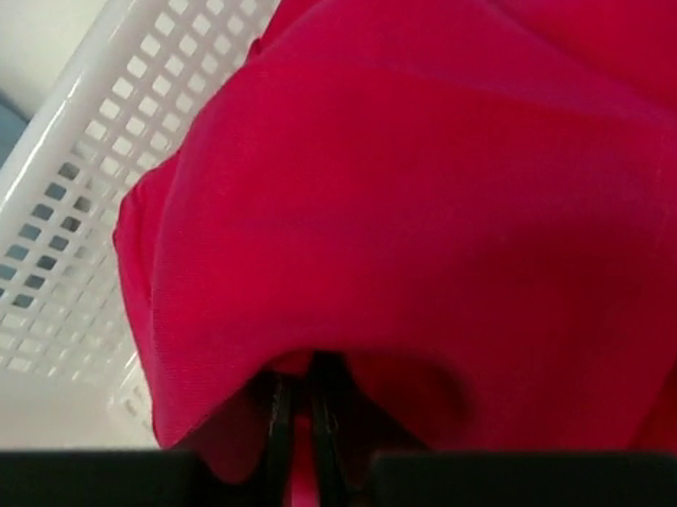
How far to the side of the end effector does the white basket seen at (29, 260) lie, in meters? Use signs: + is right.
-0.121
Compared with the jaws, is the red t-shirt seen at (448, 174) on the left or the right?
right
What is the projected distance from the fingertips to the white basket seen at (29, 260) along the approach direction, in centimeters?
8.6
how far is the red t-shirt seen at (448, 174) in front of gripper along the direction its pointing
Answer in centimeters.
2.9
